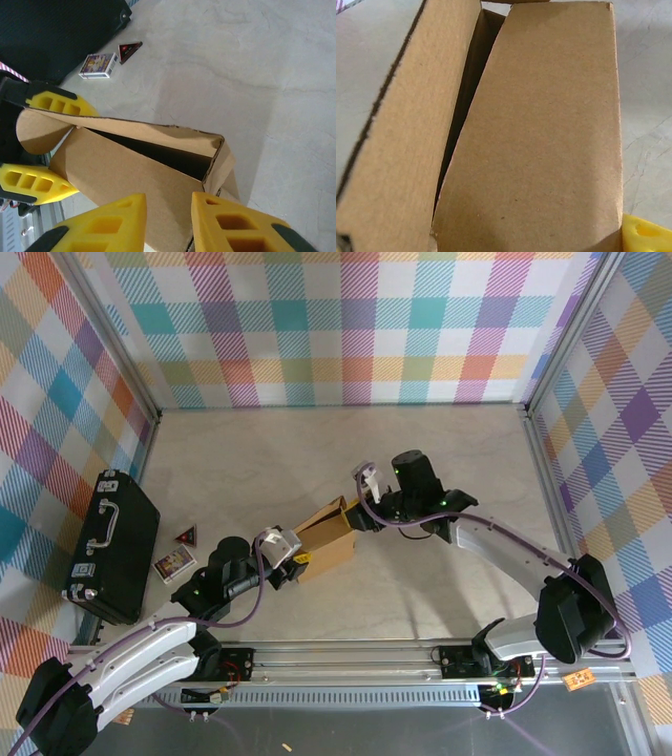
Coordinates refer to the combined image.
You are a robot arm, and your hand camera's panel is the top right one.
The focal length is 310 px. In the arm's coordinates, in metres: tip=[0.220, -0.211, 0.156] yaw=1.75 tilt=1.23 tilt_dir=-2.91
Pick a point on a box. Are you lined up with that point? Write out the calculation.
Box: pixel (531, 165)
Spot straight below the gripper: (521, 236)
Error right in the image ≈ 0.006 m
Error up in the image ≈ 0.011 m
Image right, in the arm's axes = (cos(yaw), sin(yaw)) = (cos(1.75), sin(1.75)) = (-0.178, 0.984)
Image up, in the arm's axes = (-sin(yaw), cos(yaw)) = (-0.984, -0.178)
Move = error right * image right + error up * image up = 0.006 * (-0.178, 0.984) + 0.011 * (-0.984, -0.178) = (-0.012, 0.004) m
Goal = tip + move = (0.220, -0.211) + (-0.012, 0.004) = (0.208, -0.207) m
Distance to move = sqrt((-0.012)^2 + 0.004^2) = 0.013 m
Lined up (within 0.02 m)? 0.013 < 0.02, so yes
